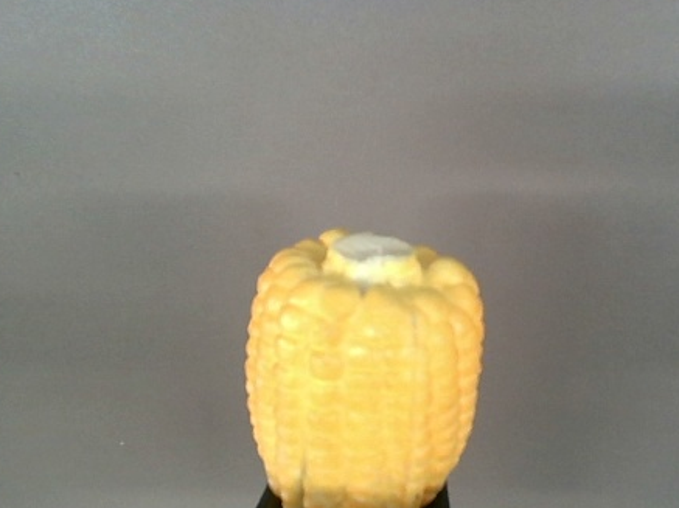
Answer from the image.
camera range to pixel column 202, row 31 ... 0.254 m
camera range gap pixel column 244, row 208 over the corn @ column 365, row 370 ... 0.165 m
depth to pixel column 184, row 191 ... 0.278 m
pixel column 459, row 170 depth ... 0.259 m
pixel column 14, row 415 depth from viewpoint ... 0.330 m
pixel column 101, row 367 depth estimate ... 0.314 m
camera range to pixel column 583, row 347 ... 0.281 m
